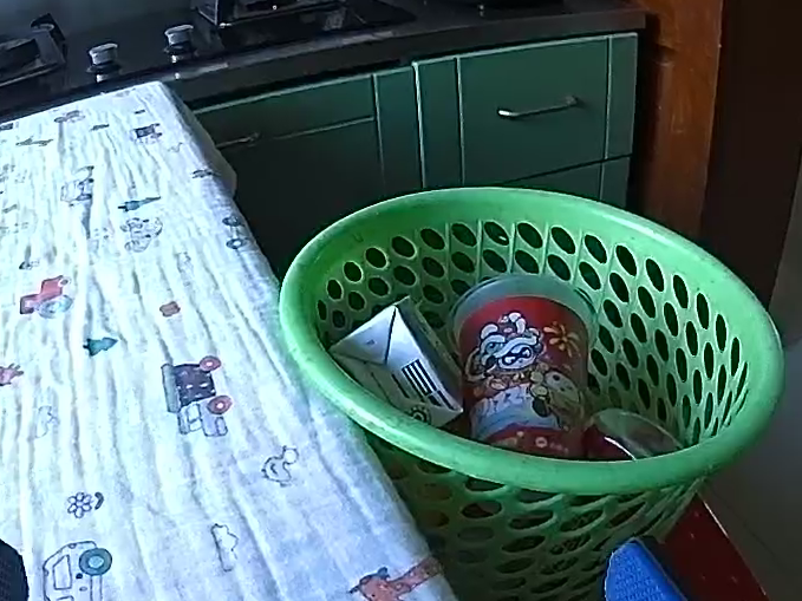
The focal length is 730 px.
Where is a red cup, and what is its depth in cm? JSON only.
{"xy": [521, 377], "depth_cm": 36.6}
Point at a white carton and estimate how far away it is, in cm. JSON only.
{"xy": [397, 359], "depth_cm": 36.5}
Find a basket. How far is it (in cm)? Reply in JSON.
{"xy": [728, 389], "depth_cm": 36.3}
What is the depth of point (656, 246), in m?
0.431
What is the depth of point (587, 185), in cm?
111.3
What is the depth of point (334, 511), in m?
0.261
